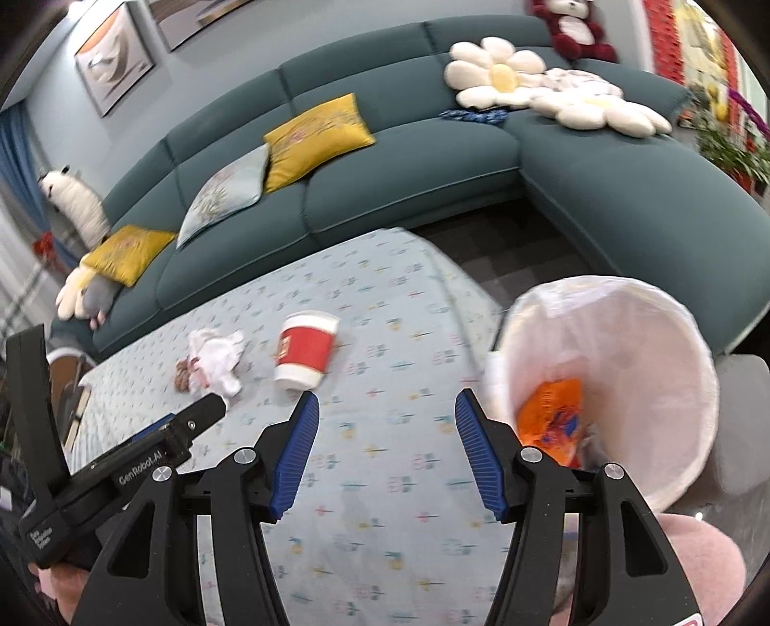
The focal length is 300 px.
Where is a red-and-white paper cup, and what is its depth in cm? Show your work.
Location: (308, 333)
Edges: (291, 389), (315, 310)
Span in the image = sqrt((315 - 291)**2 + (389 - 310)**2) = 83 px
Real span ~ 9.6 cm
Depth = focal length * real span / span in the image = 300 * 9.6 / 83 = 34.7 cm
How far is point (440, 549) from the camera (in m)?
0.190
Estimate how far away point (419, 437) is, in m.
0.260
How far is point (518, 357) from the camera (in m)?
0.283
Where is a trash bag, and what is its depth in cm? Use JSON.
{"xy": [637, 353], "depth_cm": 27.7}
